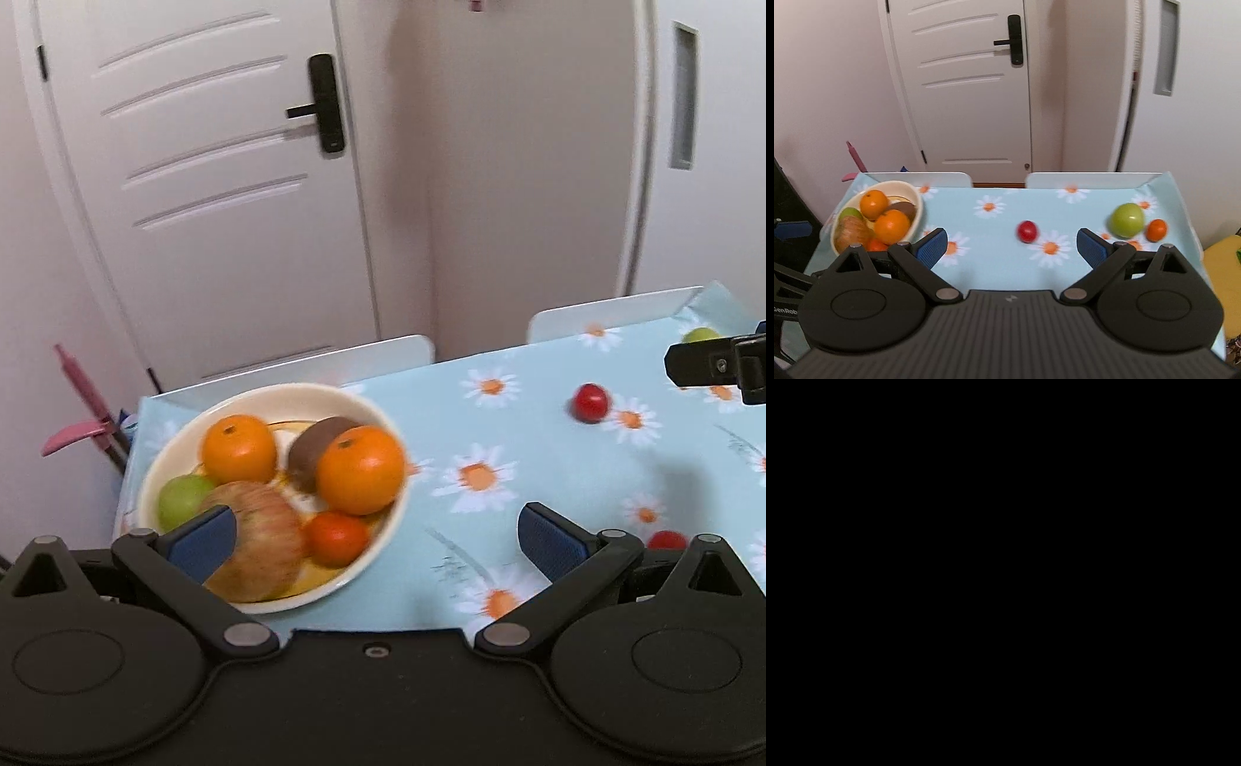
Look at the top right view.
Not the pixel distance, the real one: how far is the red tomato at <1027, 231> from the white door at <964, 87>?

108.3 centimetres

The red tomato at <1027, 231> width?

3.2 centimetres

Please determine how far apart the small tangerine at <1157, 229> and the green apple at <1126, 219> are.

6.2 centimetres

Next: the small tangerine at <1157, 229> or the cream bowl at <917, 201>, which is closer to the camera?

The small tangerine

